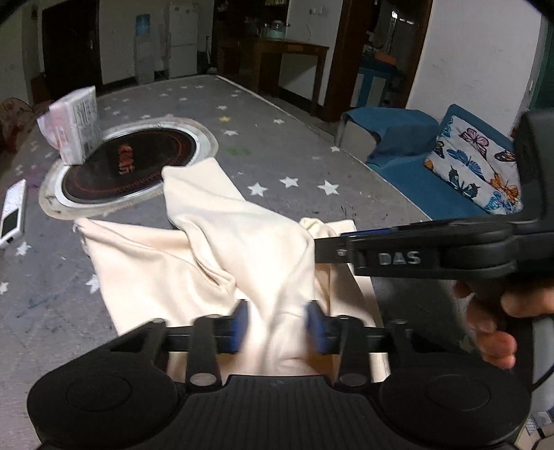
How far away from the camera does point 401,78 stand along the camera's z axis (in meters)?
2.583

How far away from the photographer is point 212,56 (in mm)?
3382

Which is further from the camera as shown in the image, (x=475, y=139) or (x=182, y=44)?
(x=182, y=44)

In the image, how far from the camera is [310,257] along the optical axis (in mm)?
187

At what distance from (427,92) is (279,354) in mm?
1941

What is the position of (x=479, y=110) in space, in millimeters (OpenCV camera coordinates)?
(1245, -826, 1074)

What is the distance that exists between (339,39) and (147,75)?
10.790 feet

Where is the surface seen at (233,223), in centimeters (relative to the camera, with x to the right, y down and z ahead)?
(-3.9, -1.7, 21.6)

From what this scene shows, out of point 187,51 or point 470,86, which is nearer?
point 470,86

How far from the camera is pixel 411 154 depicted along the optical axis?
121.2 centimetres

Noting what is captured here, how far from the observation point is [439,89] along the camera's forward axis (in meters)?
1.250

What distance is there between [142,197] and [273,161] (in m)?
0.189

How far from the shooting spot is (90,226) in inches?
6.62

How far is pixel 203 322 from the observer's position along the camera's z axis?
0.097m

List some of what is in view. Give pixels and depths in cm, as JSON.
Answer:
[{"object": "butterfly cushion", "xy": [474, 159], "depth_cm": 103.0}, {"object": "cream garment", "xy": [221, 249], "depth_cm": 19.8}, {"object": "blue sofa", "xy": [409, 166], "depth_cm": 112.1}]

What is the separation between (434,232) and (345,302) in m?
0.099

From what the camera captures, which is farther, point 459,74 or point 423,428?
point 459,74

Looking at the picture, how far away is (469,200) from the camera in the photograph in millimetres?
1019
